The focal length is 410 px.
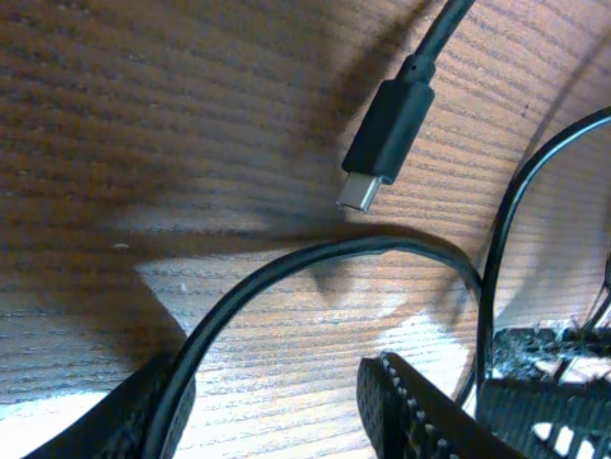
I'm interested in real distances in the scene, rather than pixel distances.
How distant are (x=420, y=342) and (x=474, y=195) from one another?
5.6 cm

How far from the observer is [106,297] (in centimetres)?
7.9

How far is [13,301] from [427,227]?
105 mm

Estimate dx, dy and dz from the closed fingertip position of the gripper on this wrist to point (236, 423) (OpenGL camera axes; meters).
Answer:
(-0.012, -0.021, -0.021)

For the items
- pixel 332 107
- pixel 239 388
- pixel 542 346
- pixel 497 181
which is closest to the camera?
pixel 332 107

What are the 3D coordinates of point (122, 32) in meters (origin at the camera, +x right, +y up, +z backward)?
(-0.029, 0.031, -0.063)

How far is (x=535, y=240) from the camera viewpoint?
167mm

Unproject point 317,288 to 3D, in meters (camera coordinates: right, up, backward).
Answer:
(0.003, -0.016, -0.111)

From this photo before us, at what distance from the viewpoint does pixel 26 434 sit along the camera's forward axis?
81mm

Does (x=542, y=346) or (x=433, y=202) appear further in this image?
(x=542, y=346)

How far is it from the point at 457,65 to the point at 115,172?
8.5 centimetres

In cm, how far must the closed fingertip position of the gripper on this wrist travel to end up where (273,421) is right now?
3.9

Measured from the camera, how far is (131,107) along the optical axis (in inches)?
2.67

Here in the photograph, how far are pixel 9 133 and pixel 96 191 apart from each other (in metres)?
0.016

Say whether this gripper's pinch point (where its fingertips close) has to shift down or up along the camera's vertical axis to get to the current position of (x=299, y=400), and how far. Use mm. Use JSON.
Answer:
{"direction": "down", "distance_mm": 19}

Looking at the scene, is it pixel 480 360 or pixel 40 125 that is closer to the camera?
pixel 40 125

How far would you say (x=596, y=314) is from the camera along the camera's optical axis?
0.782 feet

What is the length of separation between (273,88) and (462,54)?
0.174ft

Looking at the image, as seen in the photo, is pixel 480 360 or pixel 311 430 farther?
pixel 480 360

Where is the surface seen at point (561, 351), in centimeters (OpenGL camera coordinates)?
(9.1, -4.3, -15.3)

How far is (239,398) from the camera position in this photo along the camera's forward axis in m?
0.112

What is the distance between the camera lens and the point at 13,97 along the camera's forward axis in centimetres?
5.8

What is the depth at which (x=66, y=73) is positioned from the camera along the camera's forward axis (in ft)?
0.199

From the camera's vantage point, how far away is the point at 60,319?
76 millimetres

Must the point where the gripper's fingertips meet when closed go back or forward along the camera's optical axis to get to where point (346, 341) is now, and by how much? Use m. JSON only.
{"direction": "forward", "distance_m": 0.033}

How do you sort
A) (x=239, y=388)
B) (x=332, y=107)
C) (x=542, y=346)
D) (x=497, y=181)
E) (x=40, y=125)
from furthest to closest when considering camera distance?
(x=542, y=346), (x=497, y=181), (x=239, y=388), (x=332, y=107), (x=40, y=125)

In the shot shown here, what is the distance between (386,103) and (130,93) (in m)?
0.049
